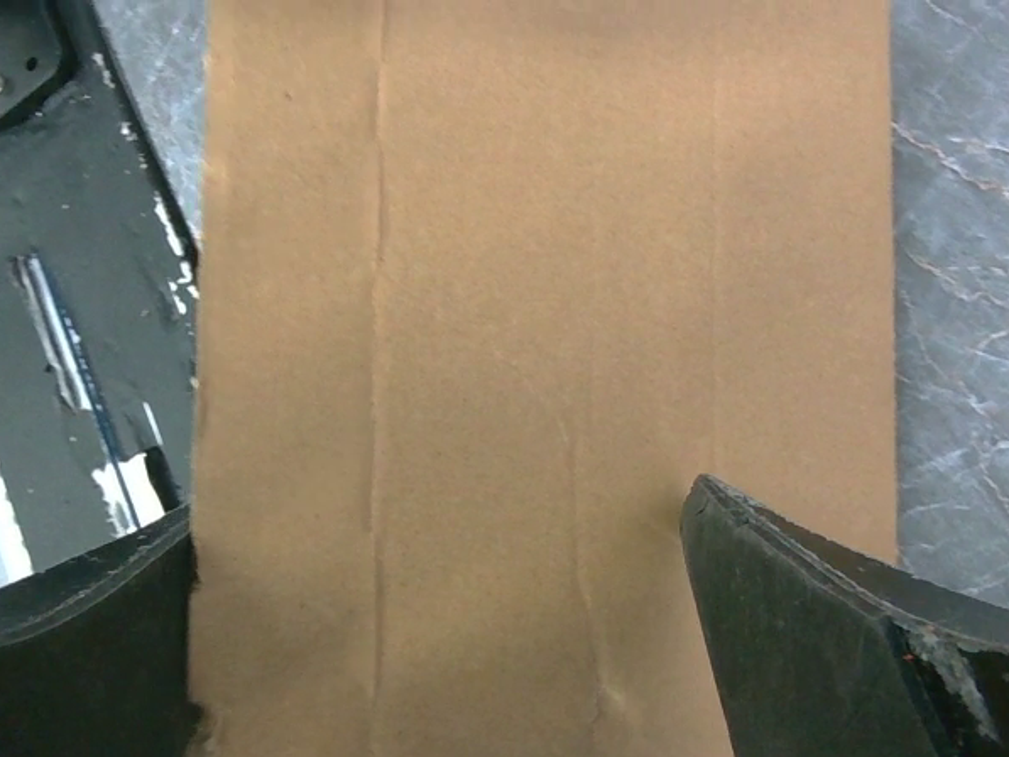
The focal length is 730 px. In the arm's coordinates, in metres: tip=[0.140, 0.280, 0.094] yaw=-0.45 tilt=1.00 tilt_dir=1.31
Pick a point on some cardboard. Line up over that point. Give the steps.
Cardboard: pixel (548, 294)
Going straight down, the gripper lands at: (470, 489)
Offset right in the image ≈ 0.018 m
Offset up in the image ≈ 0.037 m
Image right, in the arm's axes = (cos(yaw), sin(yaw)) = (cos(-0.45), sin(-0.45)) = (0.900, -0.435)
Image up, in the arm's axes = (-sin(yaw), cos(yaw)) = (0.435, 0.900)
Move = offset right × image right + offset up × image up = 0.018 × (0.900, -0.435) + 0.037 × (0.435, 0.900) = (0.032, 0.025) m
New position = tip + move = (0.140, 0.280) + (0.032, 0.025) = (0.172, 0.305) m
Length of the move = √(0.032² + 0.025²) = 0.041 m
Lined up before moving (within 0.02 m)? 0.041 ≥ 0.02, so no
